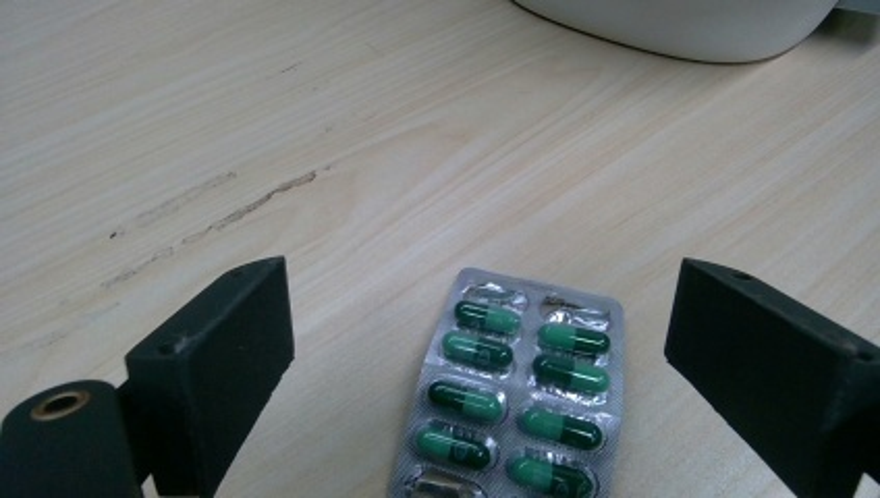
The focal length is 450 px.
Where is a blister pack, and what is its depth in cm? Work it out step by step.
Pixel: (513, 386)
Opposite edges: (420, 380), (619, 423)
Span in the image = sqrt((619 - 420)^2 + (423 - 380)^2) = 204 px
True span ≈ 5.9 cm
Distance = focal length * true span / span in the image = 450 * 5.9 / 204 = 13.0 cm
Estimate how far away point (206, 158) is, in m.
0.211
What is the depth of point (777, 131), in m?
0.194
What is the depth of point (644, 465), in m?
0.128
